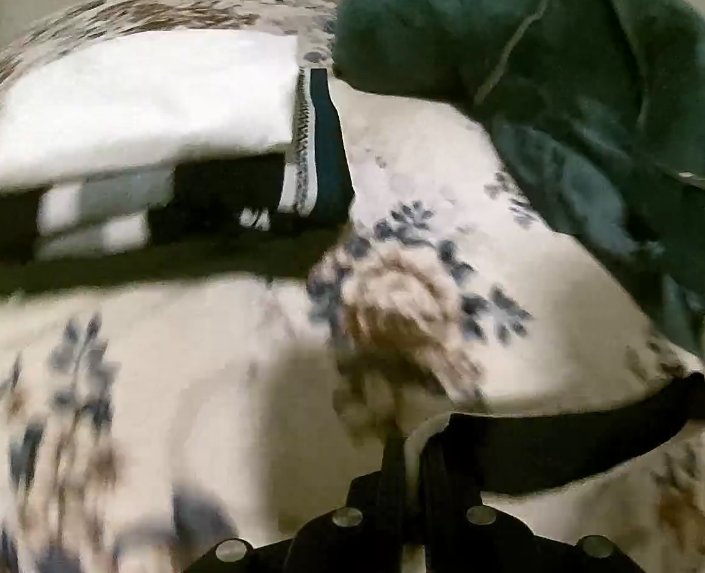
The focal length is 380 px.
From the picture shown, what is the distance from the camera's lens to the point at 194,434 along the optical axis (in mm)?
243

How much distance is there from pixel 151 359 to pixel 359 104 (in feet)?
1.35

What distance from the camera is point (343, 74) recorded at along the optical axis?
1.535 ft

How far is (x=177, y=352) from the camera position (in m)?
0.27

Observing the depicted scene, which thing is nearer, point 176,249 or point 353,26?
point 176,249

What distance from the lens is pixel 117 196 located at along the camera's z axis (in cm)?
25.2

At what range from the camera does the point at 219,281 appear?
0.32 metres

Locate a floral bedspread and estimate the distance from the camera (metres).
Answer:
(161, 357), 0.268 metres

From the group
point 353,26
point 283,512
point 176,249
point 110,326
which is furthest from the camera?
point 353,26

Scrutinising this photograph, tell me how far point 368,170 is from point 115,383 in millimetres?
326

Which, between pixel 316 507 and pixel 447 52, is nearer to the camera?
pixel 316 507

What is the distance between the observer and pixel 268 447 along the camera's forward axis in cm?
24.9

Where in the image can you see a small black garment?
[553,449]

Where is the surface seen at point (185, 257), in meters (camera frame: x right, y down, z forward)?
(-0.150, -0.030, 0.315)

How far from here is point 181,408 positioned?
251 mm

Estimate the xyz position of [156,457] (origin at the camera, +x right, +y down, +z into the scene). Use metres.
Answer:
(-0.147, 0.115, 0.225)

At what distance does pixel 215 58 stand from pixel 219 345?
0.779 feet

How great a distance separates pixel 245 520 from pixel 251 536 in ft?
0.04

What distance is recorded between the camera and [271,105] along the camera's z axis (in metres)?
0.26

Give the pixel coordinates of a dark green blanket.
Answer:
(589, 82)
